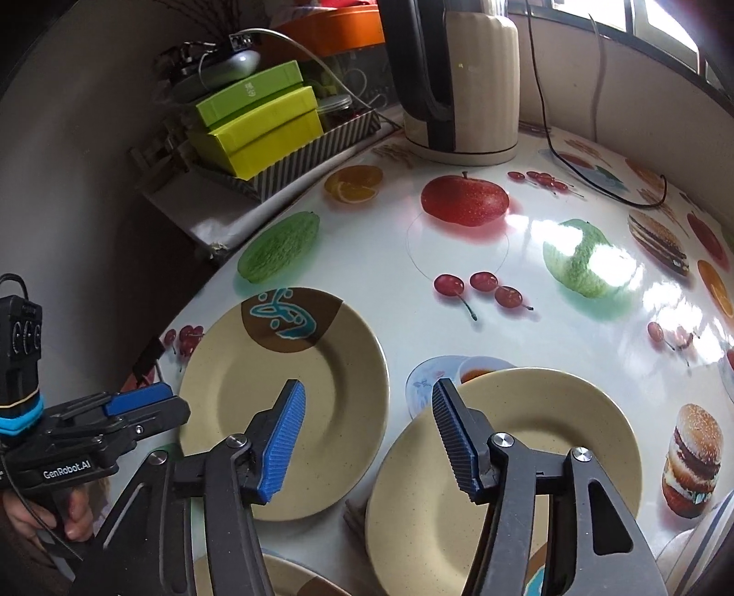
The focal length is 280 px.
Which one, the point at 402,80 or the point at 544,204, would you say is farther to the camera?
the point at 544,204

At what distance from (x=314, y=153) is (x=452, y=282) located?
0.848 feet

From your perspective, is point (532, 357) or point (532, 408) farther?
point (532, 357)

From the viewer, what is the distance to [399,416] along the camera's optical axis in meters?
0.148

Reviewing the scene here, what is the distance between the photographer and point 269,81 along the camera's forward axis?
263mm

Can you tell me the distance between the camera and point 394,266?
8.11 inches

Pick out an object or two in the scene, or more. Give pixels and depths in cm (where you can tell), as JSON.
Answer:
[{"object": "table", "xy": [528, 257], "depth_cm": 18.5}, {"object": "cable", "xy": [597, 184]}]

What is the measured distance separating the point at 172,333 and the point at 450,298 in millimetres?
248

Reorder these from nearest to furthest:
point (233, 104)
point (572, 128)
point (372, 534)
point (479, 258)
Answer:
point (372, 534) → point (479, 258) → point (233, 104) → point (572, 128)

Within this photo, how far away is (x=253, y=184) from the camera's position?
0.938 ft

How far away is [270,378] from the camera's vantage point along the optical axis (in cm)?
16.8

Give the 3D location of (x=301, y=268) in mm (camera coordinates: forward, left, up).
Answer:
(225, 53, 35)

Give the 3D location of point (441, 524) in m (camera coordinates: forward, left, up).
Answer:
(0.104, -0.036, -0.103)

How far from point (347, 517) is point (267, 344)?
0.395 ft

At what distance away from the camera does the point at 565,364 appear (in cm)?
13.9

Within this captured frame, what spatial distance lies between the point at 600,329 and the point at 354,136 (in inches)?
14.78

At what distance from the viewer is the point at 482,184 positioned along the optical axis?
9.50 inches

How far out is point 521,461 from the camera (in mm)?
63
